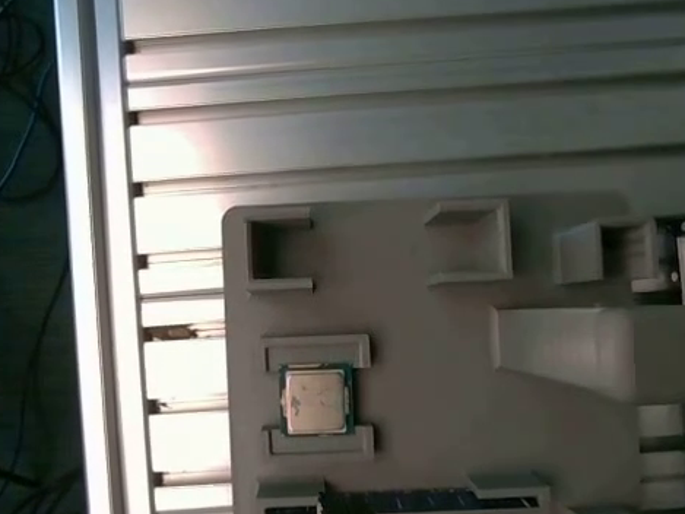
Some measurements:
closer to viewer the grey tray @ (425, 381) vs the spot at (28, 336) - the grey tray @ (425, 381)
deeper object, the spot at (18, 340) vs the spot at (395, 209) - the spot at (18, 340)
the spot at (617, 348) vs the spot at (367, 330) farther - the spot at (367, 330)
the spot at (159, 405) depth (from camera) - 0.31 metres
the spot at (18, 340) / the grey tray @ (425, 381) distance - 1.06 metres
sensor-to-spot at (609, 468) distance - 0.31 metres
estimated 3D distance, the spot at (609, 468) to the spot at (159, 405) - 0.25 metres
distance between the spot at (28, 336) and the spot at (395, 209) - 1.05 metres
